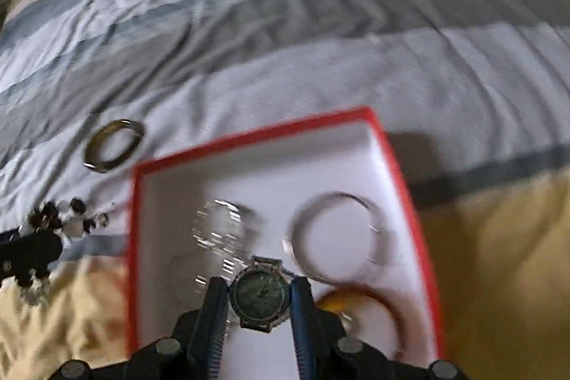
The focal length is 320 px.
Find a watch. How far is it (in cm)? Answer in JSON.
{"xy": [259, 292], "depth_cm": 11.5}
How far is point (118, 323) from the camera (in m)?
0.234
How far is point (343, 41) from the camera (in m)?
0.309
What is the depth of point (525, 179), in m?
0.198
